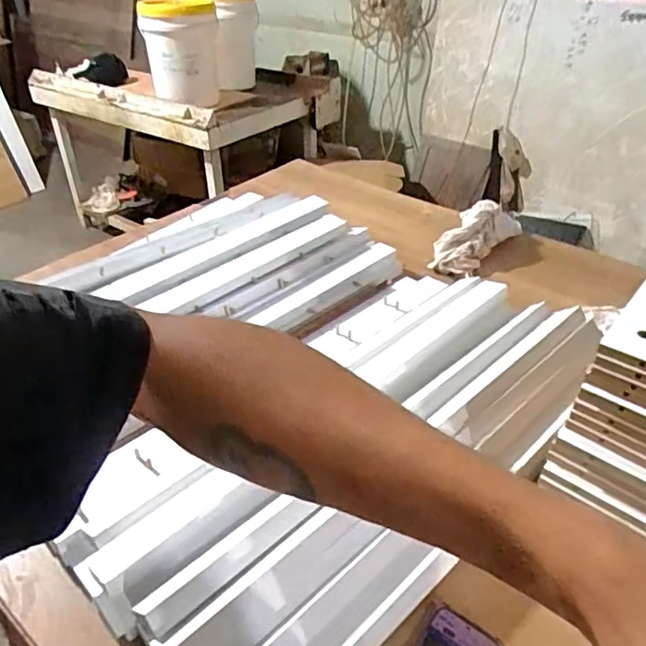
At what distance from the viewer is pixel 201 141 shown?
228.1 centimetres

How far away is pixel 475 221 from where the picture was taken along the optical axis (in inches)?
48.85

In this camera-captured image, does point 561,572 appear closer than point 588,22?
Yes

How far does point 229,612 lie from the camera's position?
1.745 ft

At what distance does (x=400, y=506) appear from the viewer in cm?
23.0

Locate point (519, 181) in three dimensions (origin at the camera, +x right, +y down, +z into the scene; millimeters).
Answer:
(943, -679, 2741)

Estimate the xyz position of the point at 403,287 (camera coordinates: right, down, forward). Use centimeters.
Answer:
(16.3, -7.2, 115.1)

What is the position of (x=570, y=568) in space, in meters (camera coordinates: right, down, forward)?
(0.081, 0.081, 0.186)

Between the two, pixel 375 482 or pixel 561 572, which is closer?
pixel 561 572

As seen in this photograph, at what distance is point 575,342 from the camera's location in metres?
0.916

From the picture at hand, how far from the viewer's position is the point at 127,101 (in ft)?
7.865

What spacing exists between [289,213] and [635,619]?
1.110 metres

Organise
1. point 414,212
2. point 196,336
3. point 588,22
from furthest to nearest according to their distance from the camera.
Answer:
point 588,22 > point 414,212 > point 196,336

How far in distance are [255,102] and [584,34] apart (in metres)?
1.429

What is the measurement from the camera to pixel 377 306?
42.71 inches

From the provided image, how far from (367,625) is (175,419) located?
39.7 centimetres

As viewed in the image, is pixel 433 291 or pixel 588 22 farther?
pixel 588 22

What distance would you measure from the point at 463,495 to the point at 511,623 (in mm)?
517

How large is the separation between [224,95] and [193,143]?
15.67 inches

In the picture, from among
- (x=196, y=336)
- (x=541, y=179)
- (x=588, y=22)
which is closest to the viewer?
(x=196, y=336)

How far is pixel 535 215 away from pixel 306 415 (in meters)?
2.773

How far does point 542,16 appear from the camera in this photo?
2.451 metres

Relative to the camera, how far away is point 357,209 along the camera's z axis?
150.4cm
